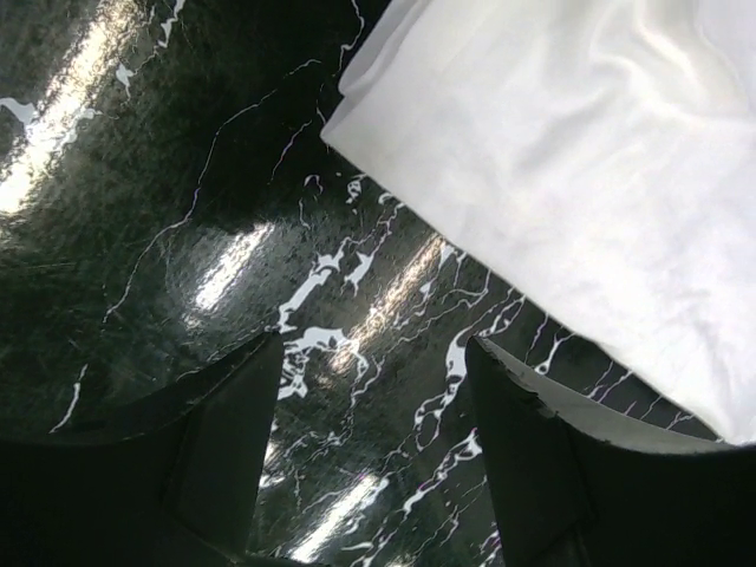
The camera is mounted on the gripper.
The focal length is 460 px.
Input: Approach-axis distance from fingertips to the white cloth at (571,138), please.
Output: 4.1in.
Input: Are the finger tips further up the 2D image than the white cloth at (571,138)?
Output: No.
